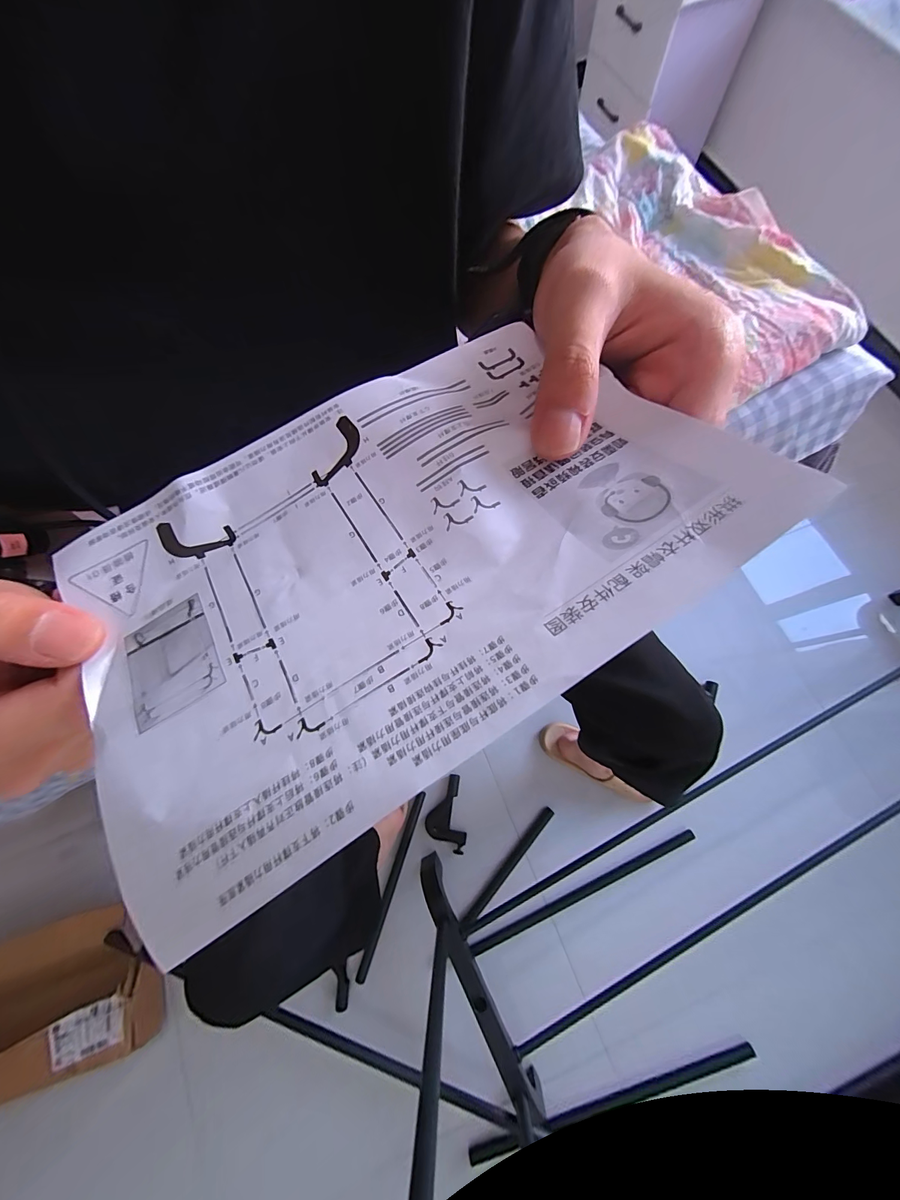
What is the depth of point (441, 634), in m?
0.102
